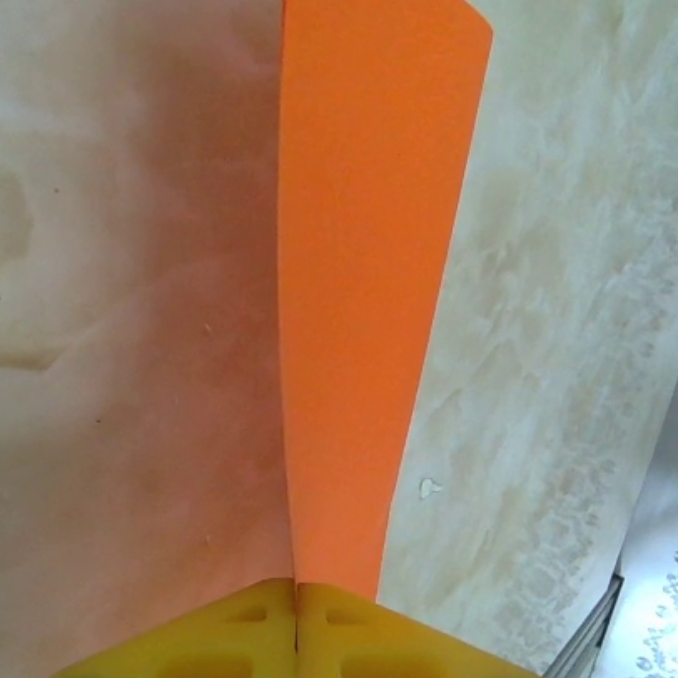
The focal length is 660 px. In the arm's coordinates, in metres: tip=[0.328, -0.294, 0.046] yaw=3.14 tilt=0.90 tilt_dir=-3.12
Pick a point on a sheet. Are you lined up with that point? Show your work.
Sheet: at (361, 269)
Going straight down, the gripper lands at: (156, 531)
Gap right in the picture ≈ 0.045 m
Gap up in the picture ≈ 0.037 m
Picture right, in the arm's axes = (cos(yaw), sin(yaw)) = (cos(3.14), sin(3.14)) = (-1.000, 0.002)
Picture up, in the arm's axes = (-sin(yaw), cos(yaw)) = (-0.002, -1.000)
Move = gap right × picture right + gap up × picture up = 0.045 × (-1.000, 0.002) + 0.037 × (-0.002, -1.000) = (-0.045, -0.037) m
Goal = tip + move = (0.328, -0.294) + (-0.045, -0.037) = (0.283, -0.331) m
Distance to move = √((-0.045)² + (-0.037)²) = 0.058 m
Lined up (within 0.02 m)? 0.058 ≥ 0.02, so no
